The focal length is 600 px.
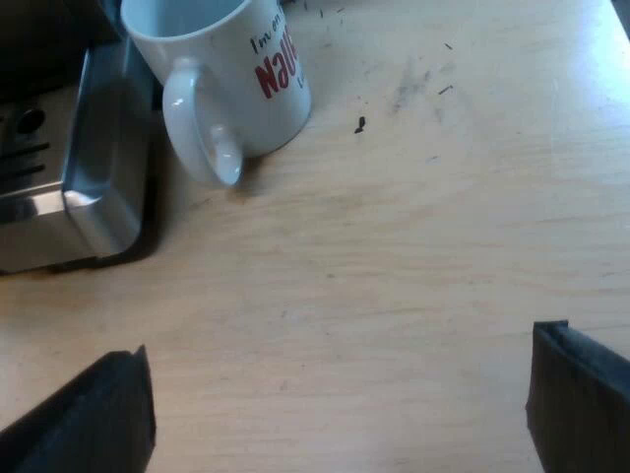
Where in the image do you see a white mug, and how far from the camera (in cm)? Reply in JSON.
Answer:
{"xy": [230, 68], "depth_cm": 31.7}

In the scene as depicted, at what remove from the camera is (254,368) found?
30.4 centimetres

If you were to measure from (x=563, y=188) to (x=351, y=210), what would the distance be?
11.2cm

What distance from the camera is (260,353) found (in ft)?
1.010

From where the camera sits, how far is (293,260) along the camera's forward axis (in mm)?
332

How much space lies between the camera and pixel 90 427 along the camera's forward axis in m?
0.081

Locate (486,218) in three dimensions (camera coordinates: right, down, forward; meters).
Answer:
(0.085, -0.015, 0.316)

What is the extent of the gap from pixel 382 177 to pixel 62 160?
17.6 centimetres

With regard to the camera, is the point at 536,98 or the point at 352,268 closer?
the point at 352,268

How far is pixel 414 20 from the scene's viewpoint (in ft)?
1.335

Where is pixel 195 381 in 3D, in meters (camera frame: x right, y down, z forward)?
(-0.066, 0.069, 0.308)

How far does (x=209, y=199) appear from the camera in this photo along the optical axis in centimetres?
37.0

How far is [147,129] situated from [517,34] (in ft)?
0.779

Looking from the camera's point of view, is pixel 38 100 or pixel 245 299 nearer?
pixel 245 299

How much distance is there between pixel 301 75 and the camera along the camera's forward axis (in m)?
0.367

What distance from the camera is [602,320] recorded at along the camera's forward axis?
10.79 inches

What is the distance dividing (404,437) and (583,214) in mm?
142
